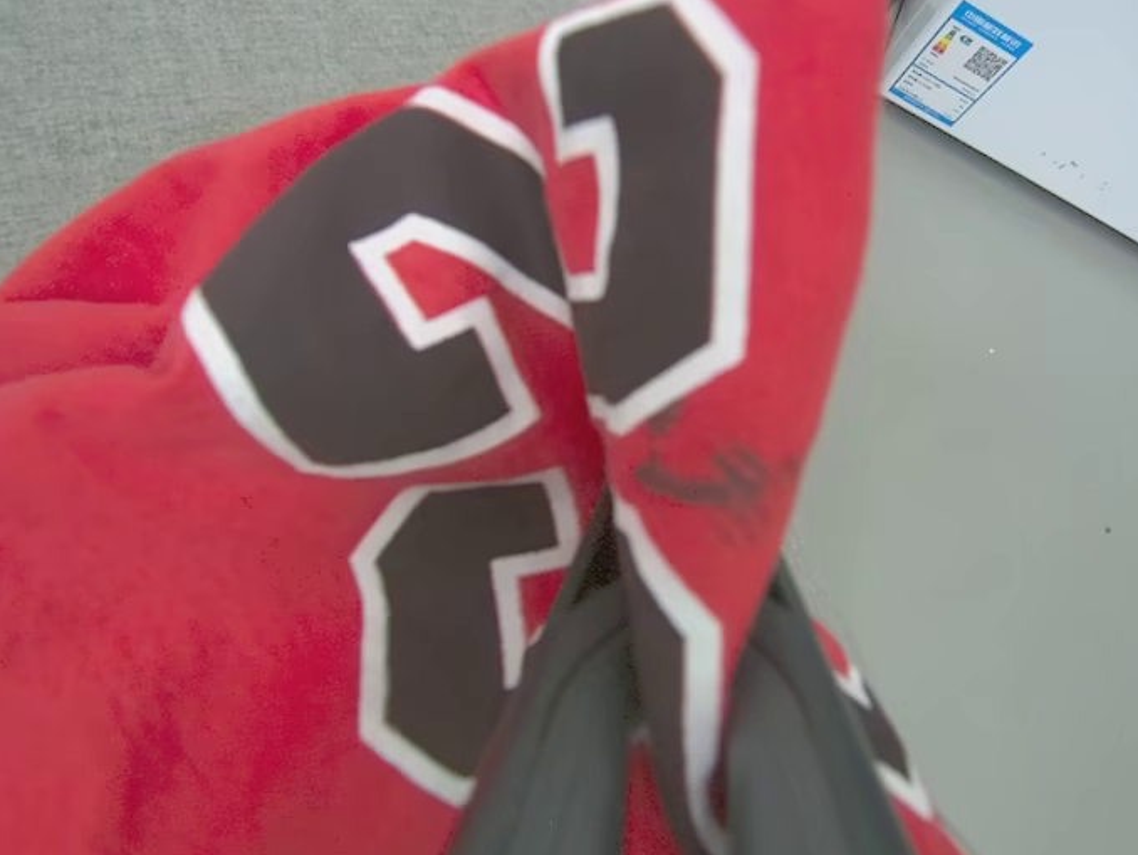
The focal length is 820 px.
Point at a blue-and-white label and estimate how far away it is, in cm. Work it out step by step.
Pixel: (972, 49)
Opposite edges: (914, 107), (998, 23)
Size in the image = sqrt((998 - 914)^2 + (107 - 23)^2) = 119 px
Physical size ≈ 10.2 cm
Depth = focal length * physical size / size in the image = 820 * 10.2 / 119 = 70.3 cm
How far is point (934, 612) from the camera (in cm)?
63.8
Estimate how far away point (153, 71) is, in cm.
18.9
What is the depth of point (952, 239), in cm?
80.8
